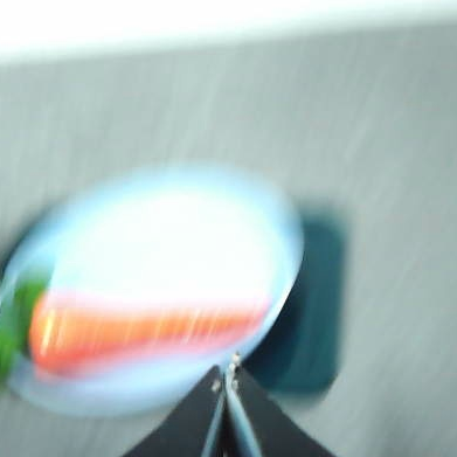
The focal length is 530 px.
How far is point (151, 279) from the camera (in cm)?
38.0
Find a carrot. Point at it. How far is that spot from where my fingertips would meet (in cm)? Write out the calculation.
Where the fingertips would meet: pixel (229, 404), depth ≈ 12.3 cm
Carrot: pixel (69, 337), depth ≈ 30.2 cm
Forward = object depth - fingertip depth = 30.2 - 12.3 = 17.9 cm
Right of the fingertips ≈ -9.0 cm
Down from the fingertips ≈ 0.4 cm
Total distance = √(forward² + right² + down²) = √(17.9² + (-9.0)² + 0.4²) = 20.0 cm
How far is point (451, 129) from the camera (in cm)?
46.9
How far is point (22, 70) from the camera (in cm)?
72.0
